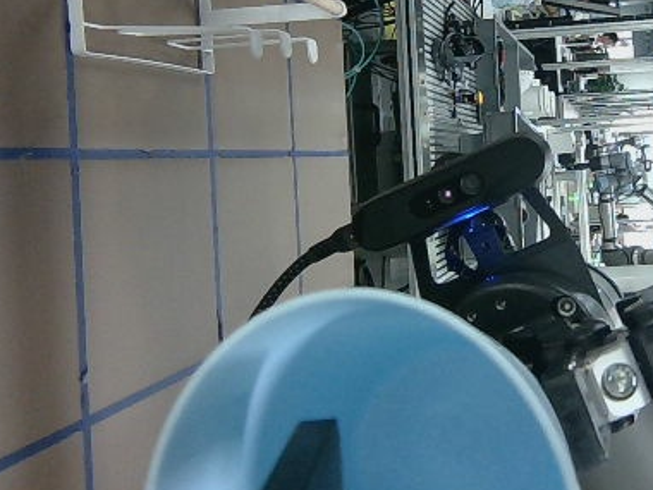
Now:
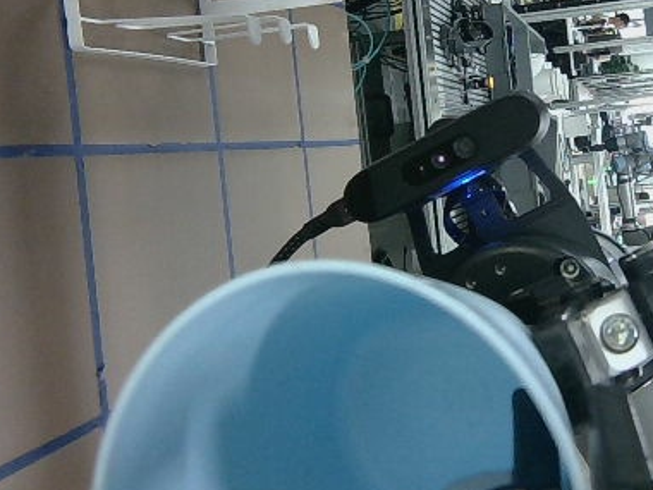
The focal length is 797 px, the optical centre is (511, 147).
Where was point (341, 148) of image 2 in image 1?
[329, 159]
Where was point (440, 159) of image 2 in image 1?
[447, 194]
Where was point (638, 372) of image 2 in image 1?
[633, 417]
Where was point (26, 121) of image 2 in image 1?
[25, 123]
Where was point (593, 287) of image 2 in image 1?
[595, 335]
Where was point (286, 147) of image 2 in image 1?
[276, 156]
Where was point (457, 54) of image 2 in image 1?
[448, 68]
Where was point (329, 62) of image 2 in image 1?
[324, 75]
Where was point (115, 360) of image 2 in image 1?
[100, 366]
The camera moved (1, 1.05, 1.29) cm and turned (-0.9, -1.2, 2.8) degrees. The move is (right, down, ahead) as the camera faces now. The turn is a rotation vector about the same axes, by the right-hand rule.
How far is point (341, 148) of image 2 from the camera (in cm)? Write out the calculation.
Match in image 1: (329, 159)
Lens distortion: small
With the camera's turn undone = (329, 159) rotated by (0.9, 1.2, -2.8) degrees = (347, 155)
Disparity in y = 155 − 148 = 7 px, too small to triangulate
Depth by eye ≈ 131.1 cm
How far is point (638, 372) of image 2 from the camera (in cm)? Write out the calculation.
Match in image 1: (633, 417)
Lens distortion: small
With the camera's turn undone = (633, 417) rotated by (0.9, 1.2, -2.8) degrees = (662, 397)
Disparity in y = 397 − 372 = 25 px
Pixels from centre = 397 − 147 = 250 px
Depth = (focal length × move down − pixels from centre × move ahead) ÷ disparity = (797 × 1.05 − 250 × 1.29) ÷ 25 = (836.85 − 322.5) ÷ 25 = 514.35 ÷ 25 = 20.6 cm
